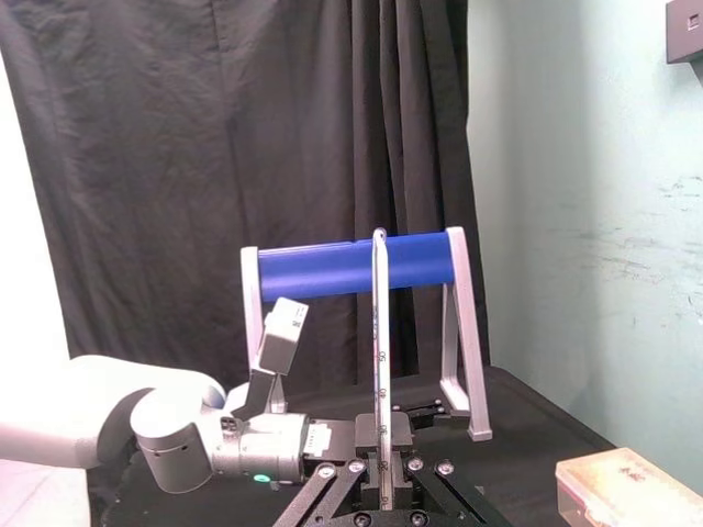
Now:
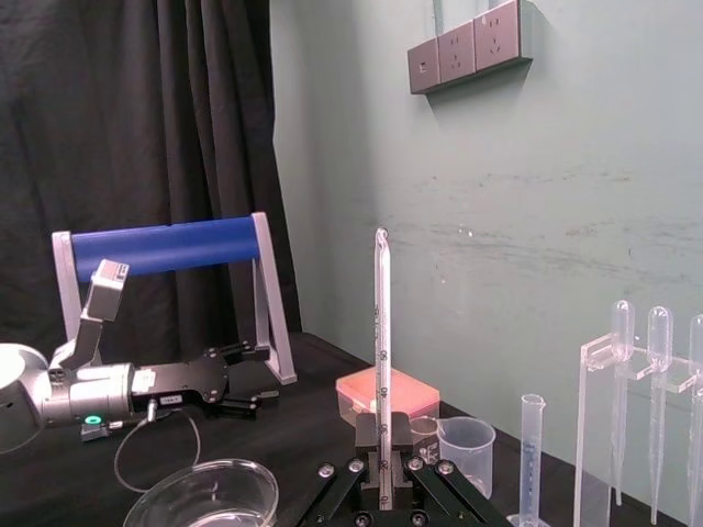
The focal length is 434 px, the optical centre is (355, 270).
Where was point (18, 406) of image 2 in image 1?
[192, 450]
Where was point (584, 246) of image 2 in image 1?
out of view
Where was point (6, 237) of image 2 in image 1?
[217, 242]
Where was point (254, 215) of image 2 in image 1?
[449, 231]
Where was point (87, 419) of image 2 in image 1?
[256, 477]
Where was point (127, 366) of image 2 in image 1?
[302, 417]
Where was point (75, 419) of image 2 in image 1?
[244, 475]
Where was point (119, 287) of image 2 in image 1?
[293, 335]
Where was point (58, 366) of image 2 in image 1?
[230, 415]
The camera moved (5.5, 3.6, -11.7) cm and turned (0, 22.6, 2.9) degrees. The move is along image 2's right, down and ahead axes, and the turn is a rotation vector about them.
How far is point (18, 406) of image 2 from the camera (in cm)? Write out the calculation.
In image 1: (192, 450)
Lens distortion: small
With the camera's turn undone = (192, 450) rotated by (0, -22.6, -2.9) degrees = (-38, 515)
Disparity in y = 515 - 406 = 109 px
Pixels from centre = 515 - 270 = 245 px
Depth = (focal length * move down - pixels from centre * move ahead) / disparity = (434 * 3.6 - 245 * (-11.7)) / 109 = (1562.4 - (-2866.5)) / 109 = 4428.9 / 109 = 40.6 cm
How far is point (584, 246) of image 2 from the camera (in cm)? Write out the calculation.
In image 1: out of view, so can't triangulate
Depth by eye ≈ 67.6 cm
